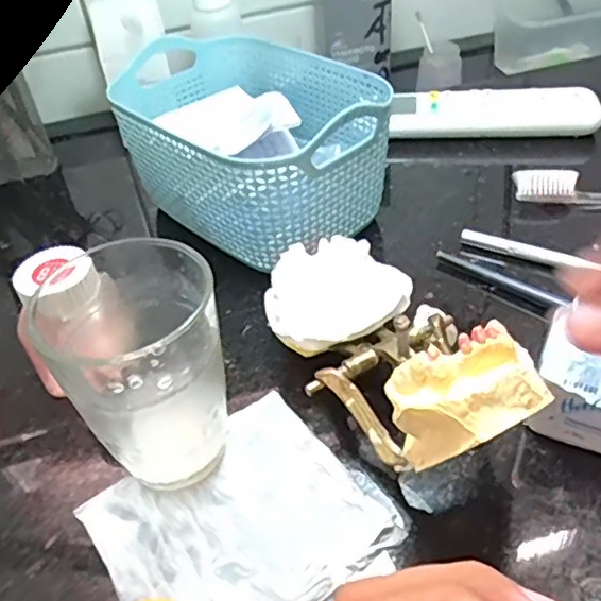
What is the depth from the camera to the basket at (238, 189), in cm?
40.6
